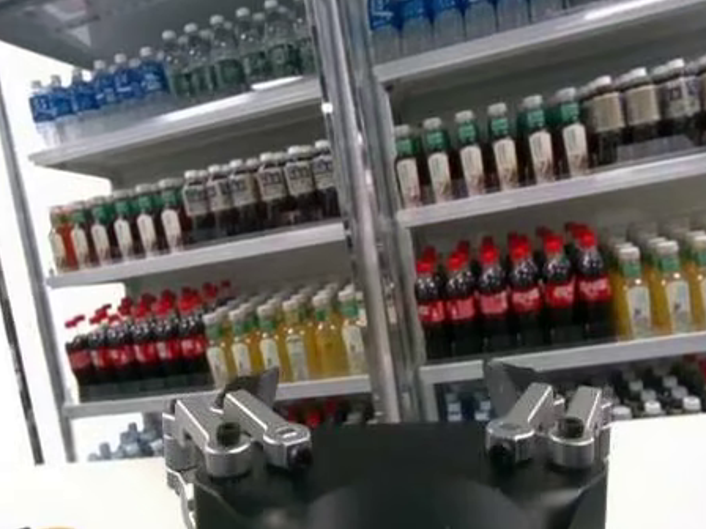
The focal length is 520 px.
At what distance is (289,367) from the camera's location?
1.287m

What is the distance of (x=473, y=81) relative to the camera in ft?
4.501

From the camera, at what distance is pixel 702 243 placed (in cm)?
102.9

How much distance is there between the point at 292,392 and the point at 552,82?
41.04 inches

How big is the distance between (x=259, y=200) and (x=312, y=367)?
0.435 m

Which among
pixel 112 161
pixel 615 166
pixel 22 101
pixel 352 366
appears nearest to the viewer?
pixel 615 166

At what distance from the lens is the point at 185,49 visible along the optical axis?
53.04 inches

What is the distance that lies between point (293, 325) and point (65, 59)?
1180 mm

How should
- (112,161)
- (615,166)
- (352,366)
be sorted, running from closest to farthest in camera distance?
1. (615,166)
2. (352,366)
3. (112,161)

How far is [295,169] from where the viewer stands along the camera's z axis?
1.273 metres

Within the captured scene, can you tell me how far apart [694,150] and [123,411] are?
4.907 feet

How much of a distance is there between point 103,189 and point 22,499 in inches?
57.93

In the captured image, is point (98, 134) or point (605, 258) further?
point (98, 134)

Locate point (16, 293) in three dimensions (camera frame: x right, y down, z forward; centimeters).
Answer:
(-144.2, 12.5, 227.2)

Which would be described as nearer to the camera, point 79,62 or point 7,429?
point 79,62

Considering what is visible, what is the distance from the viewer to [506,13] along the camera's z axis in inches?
45.62

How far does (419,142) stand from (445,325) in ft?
1.396

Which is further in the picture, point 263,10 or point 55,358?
point 55,358

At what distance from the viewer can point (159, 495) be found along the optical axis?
64.9 centimetres

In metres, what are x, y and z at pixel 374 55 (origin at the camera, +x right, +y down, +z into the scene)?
(0.048, -0.462, 1.154)

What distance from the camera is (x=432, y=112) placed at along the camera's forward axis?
1443 mm

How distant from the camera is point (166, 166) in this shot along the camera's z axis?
1.689m

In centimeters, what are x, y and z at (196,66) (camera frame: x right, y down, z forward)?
(-39.7, -50.2, 133.5)
